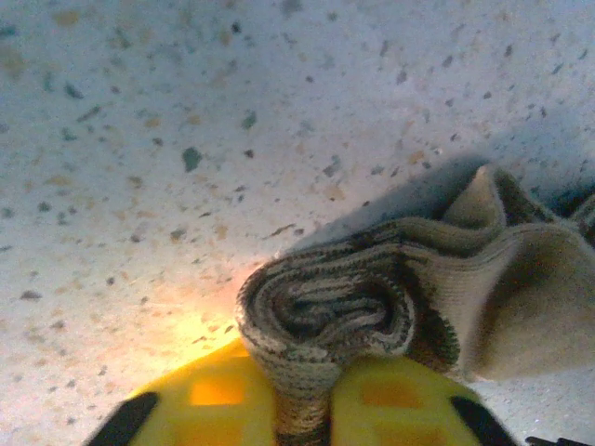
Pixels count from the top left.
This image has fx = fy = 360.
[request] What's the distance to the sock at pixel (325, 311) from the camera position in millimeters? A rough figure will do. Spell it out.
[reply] seventy-nine millimetres
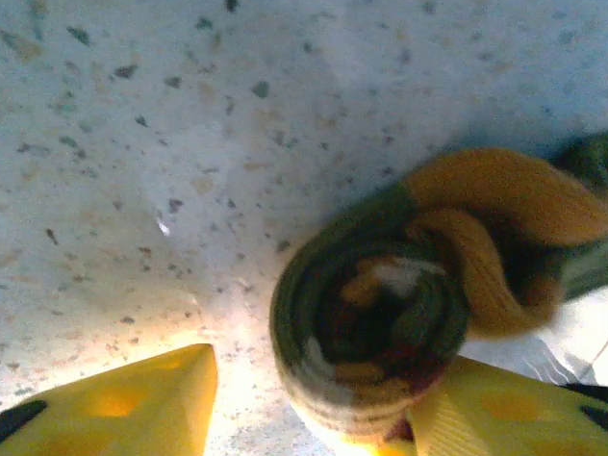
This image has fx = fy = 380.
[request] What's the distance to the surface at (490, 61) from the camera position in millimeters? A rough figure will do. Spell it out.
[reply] sixty-nine millimetres
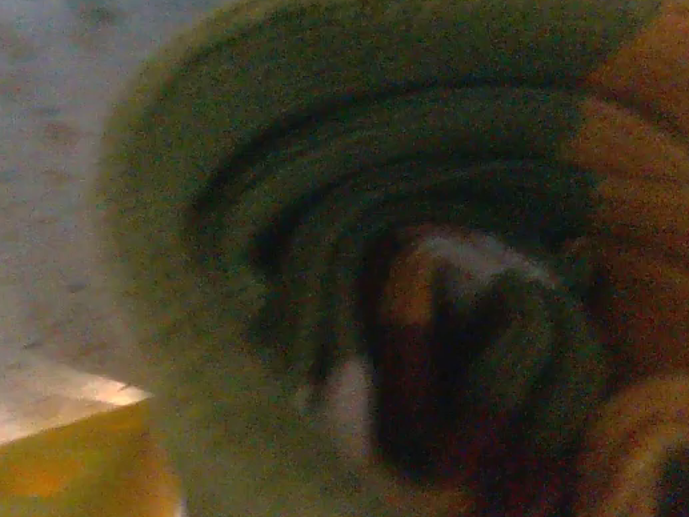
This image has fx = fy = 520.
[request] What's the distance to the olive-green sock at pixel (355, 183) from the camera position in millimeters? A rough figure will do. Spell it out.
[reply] sixty-five millimetres
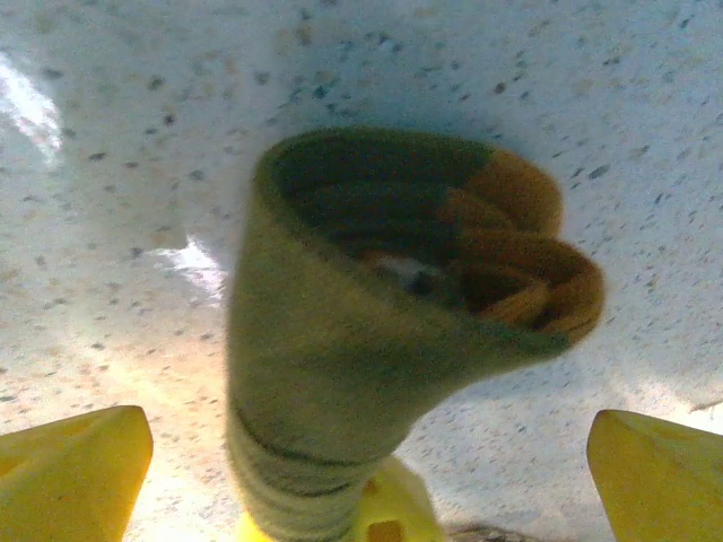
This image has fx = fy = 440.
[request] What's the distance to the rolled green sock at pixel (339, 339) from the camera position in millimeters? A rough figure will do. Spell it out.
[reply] seventy-three millimetres
